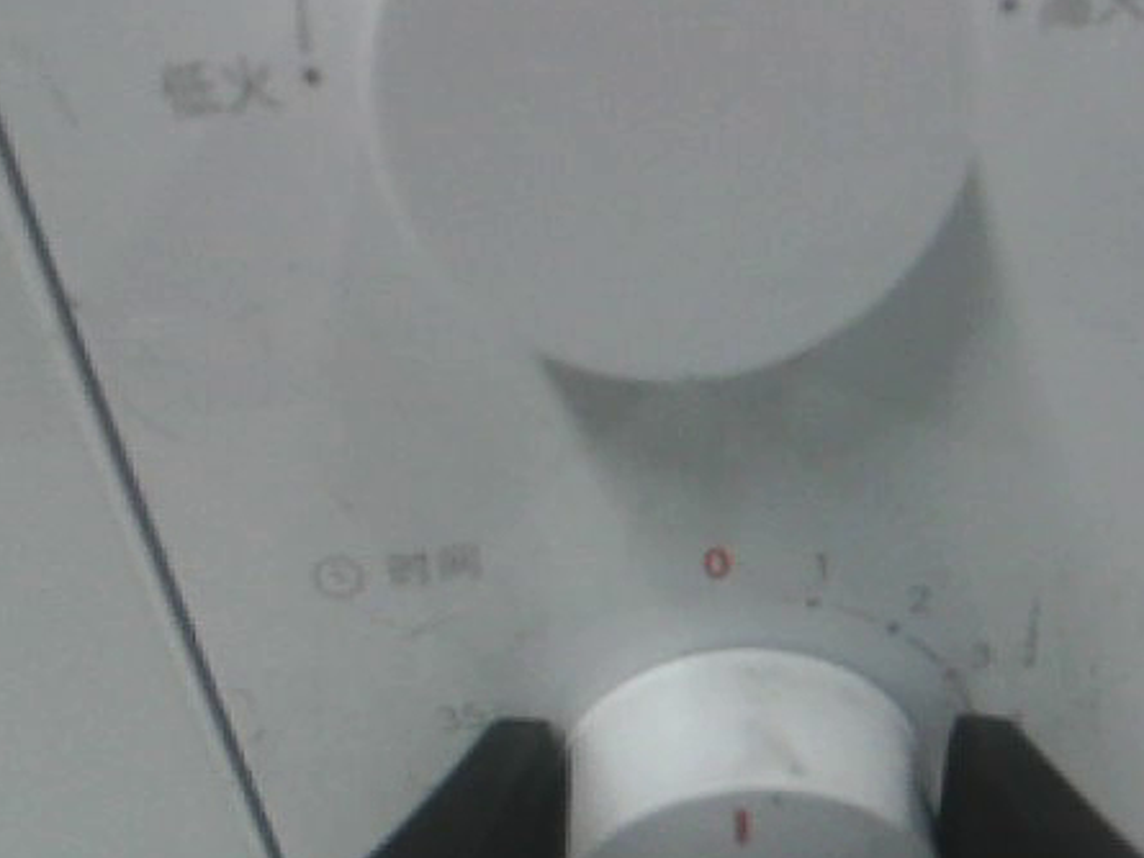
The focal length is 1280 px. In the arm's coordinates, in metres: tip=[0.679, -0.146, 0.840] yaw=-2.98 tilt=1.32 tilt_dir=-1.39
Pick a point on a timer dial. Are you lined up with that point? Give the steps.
Timer dial: pixel (736, 751)
Where the gripper would land if lowered straight down: (740, 809)
Gap right in the picture: about 0.001 m
Gap up in the picture: about -0.006 m, after correcting for the viewing angle (in raw pixels, the point is above the landing spot)
Picture right, in the arm's axes = (cos(yaw), sin(yaw)) = (cos(-2.98), sin(-2.98)) = (-0.987, -0.161)
Picture up, in the arm's axes = (-sin(yaw), cos(yaw)) = (0.161, -0.987)
Move = gap right * picture right + gap up * picture up = 0.001 * (-0.987, -0.161) + (-0.006) * (0.161, -0.987) = (-0.002, 0.006) m
Goal = tip + move = (0.679, -0.146) + (-0.002, 0.006) = (0.677, -0.140) m
Length of the move = sqrt((-0.002)^2 + 0.006^2) = 0.006 m
Lined up (within 0.02 m)? 0.006 < 0.02, so yes
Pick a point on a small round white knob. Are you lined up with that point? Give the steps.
Small round white knob: pixel (736, 846)
Where the gripper would land if lowered straight down: (740, 809)
Gap right in the picture: about 0.000 m
Gap up in the picture: about -0.011 m
Picture right, in the arm's axes = (cos(yaw), sin(yaw)) = (cos(-2.98), sin(-2.98)) = (-0.987, -0.161)
Picture up, in the arm's axes = (-sin(yaw), cos(yaw)) = (0.161, -0.987)
Move = gap right * picture right + gap up * picture up = 0.000 * (-0.987, -0.161) + (-0.011) * (0.161, -0.987) = (-0.002, 0.011) m
Goal = tip + move = (0.679, -0.146) + (-0.002, 0.011) = (0.677, -0.135) m
Length of the move = sqrt((-0.002)^2 + 0.011^2) = 0.011 m
Lined up (within 0.02 m)? 0.011 < 0.02, so yes
